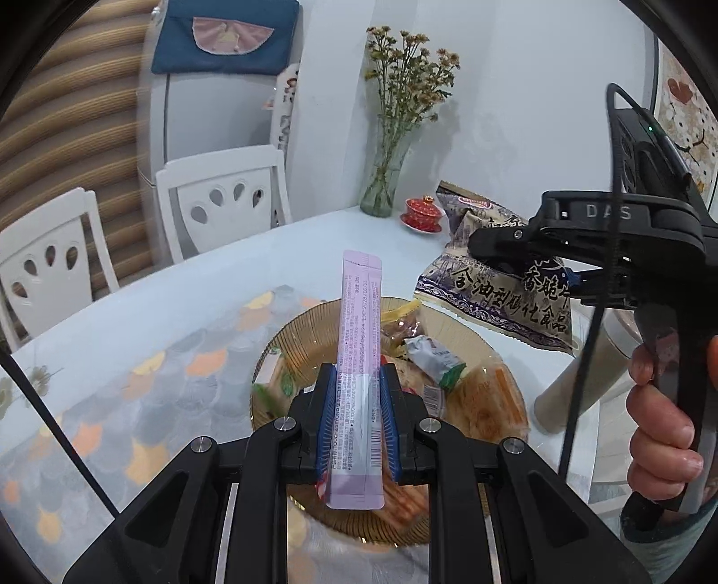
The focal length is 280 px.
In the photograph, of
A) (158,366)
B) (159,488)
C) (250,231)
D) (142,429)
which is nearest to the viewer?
(159,488)

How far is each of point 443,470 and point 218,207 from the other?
693mm

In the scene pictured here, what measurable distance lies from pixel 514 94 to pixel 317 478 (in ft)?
2.60

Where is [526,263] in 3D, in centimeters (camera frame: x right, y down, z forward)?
(9.8, -2.2, 13.7)

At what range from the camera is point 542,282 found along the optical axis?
135 millimetres

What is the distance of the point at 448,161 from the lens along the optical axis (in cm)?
66.2

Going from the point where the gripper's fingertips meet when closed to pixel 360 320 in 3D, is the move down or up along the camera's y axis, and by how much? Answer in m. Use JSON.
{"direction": "up", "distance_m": 0.025}

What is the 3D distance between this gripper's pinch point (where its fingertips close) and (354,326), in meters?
0.02

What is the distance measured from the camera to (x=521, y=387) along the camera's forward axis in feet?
1.18

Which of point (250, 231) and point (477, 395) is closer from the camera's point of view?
point (477, 395)

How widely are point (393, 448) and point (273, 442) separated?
0.04 meters

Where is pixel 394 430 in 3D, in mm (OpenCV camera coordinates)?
(12, 41, 80)

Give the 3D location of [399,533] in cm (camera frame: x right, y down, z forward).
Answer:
(3.0, 16.3, 14.2)

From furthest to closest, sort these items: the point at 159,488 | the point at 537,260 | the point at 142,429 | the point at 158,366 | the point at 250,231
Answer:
the point at 250,231 → the point at 158,366 → the point at 142,429 → the point at 537,260 → the point at 159,488

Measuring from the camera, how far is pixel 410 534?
0.465 feet

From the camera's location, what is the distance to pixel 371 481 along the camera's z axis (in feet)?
0.31

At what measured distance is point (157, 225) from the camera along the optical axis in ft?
2.68

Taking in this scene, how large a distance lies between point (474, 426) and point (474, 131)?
694 millimetres

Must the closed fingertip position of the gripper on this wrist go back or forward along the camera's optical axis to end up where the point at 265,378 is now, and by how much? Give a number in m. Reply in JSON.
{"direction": "forward", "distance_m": 0.083}

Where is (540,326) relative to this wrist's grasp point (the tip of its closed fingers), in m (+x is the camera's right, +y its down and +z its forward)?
(0.109, -0.020, 0.006)

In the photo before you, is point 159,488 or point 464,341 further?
point 464,341

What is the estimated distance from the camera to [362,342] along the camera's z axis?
0.14m

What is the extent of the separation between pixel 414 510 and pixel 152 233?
1.42 m

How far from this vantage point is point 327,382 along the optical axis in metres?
0.11

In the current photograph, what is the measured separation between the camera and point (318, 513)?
0.479 feet

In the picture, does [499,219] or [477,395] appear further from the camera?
[477,395]

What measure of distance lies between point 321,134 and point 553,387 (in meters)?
0.78
